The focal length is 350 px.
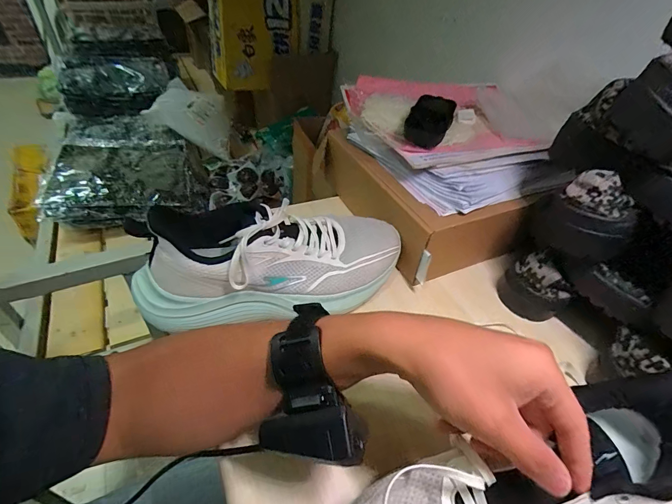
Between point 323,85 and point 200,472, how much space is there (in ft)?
4.218

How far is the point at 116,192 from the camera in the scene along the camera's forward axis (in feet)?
3.001

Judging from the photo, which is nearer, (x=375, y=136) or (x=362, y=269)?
(x=362, y=269)

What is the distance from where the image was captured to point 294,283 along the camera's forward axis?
35.4 centimetres

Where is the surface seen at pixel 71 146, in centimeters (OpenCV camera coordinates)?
(-77.3, -30.9, 102.7)

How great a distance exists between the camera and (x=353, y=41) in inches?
45.13

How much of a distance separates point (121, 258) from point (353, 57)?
3.353 feet

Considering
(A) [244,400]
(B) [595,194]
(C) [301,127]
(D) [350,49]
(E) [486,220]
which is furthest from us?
(D) [350,49]

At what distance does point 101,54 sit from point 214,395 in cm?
175.6

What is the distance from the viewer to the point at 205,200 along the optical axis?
1.065 metres

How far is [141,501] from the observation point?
16.71 inches

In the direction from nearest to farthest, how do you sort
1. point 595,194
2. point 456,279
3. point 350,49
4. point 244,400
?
1. point 244,400
2. point 595,194
3. point 456,279
4. point 350,49

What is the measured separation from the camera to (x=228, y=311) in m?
0.345

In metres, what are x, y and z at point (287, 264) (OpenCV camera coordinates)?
(-0.048, 0.012, 0.348)

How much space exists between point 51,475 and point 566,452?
0.355 metres

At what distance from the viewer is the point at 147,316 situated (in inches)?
13.21

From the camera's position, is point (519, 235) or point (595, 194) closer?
point (595, 194)

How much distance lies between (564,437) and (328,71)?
1326 mm

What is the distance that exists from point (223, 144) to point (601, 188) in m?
1.077

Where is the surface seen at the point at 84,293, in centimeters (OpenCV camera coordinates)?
(-55.4, 9.2, 77.1)

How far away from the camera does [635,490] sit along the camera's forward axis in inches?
7.79

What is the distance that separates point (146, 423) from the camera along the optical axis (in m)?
0.252

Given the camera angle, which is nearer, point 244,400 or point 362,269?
point 244,400
